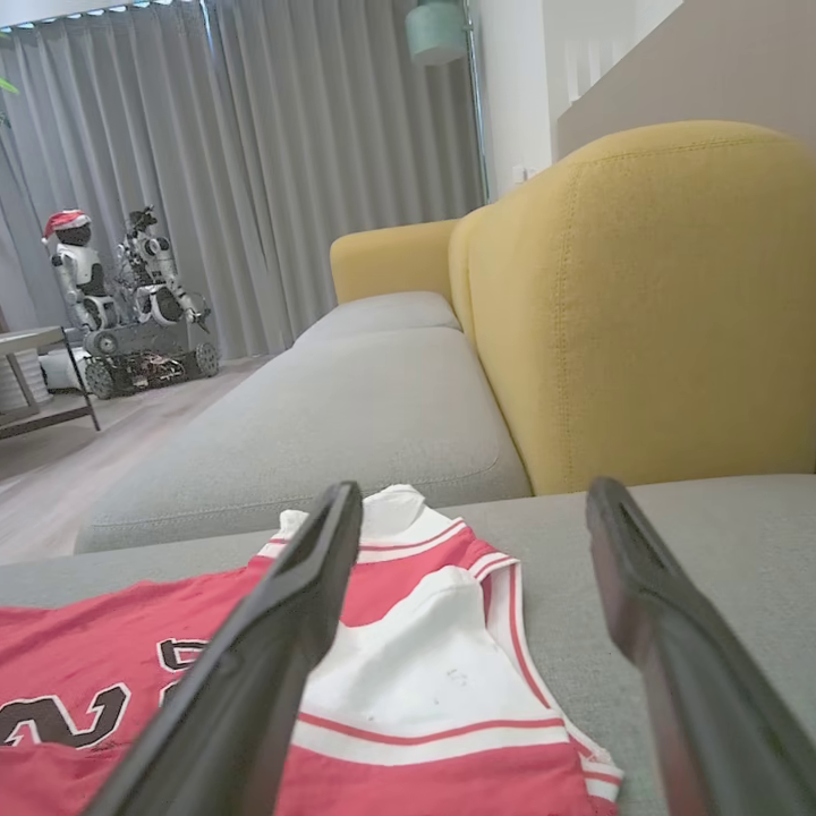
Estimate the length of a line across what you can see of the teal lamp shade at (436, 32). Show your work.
Real size ~ 29.5 cm
Opposite edges: (406, 32), (465, 32)
Apparent size = 465 - 406 = 59 px
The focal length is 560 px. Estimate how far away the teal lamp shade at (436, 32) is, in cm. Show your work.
Distance from the camera = focal length * real size / apparent size = 560 * 29.5 / 59 = 280.0 cm
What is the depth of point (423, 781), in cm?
22.5
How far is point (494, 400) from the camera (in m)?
1.025
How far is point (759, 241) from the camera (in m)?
0.521
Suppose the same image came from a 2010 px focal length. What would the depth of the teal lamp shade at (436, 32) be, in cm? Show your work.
Distance from the camera = focal length * real size / apparent size = 2010 * 29.5 / 59 = 1005.0 cm
